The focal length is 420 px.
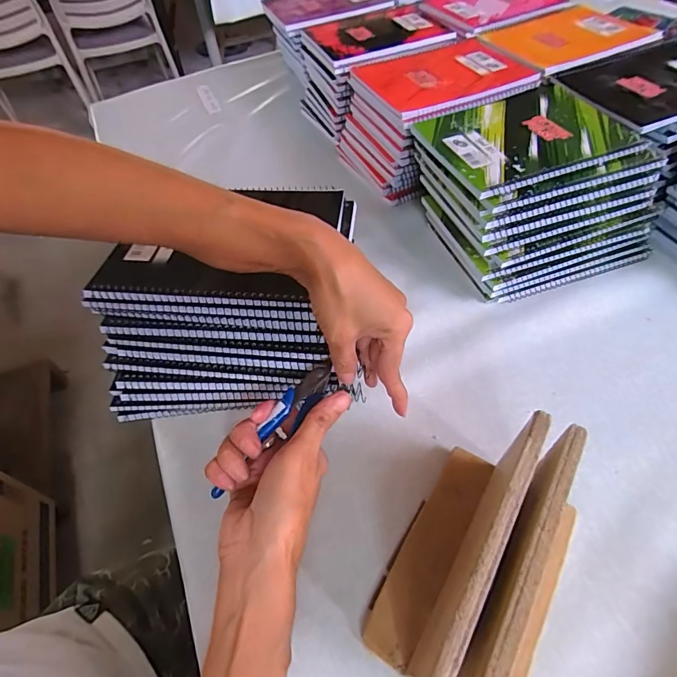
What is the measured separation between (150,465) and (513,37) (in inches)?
53.54

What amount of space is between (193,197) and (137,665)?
461 mm

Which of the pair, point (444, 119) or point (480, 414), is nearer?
point (480, 414)

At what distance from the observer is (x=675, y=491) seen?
33.1 cm

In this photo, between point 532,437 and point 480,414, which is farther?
point 480,414

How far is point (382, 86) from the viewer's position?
1.776 ft

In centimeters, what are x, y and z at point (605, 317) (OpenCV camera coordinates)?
(27.7, -2.1, 43.8)

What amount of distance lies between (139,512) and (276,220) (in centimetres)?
125.1

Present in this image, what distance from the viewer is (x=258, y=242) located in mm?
259

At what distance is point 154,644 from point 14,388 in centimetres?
127.9

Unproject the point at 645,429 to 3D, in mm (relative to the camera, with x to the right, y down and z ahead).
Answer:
(264, 78, 363)

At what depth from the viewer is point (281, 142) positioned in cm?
74.5

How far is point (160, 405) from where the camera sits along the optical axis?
384mm

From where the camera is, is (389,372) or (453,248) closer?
(389,372)

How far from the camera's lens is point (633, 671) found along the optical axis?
263mm

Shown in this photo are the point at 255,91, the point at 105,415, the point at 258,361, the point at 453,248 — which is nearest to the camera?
the point at 258,361

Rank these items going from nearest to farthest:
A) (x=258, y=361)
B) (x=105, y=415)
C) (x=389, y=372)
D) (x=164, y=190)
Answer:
(x=164, y=190) < (x=389, y=372) < (x=258, y=361) < (x=105, y=415)

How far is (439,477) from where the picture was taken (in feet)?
1.130

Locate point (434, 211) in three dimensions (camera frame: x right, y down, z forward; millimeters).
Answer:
(116, -152, 505)

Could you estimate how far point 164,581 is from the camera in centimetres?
46.5

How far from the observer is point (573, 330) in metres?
0.429

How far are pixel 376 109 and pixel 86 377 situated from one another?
133.3 cm

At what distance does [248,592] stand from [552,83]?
63.0cm
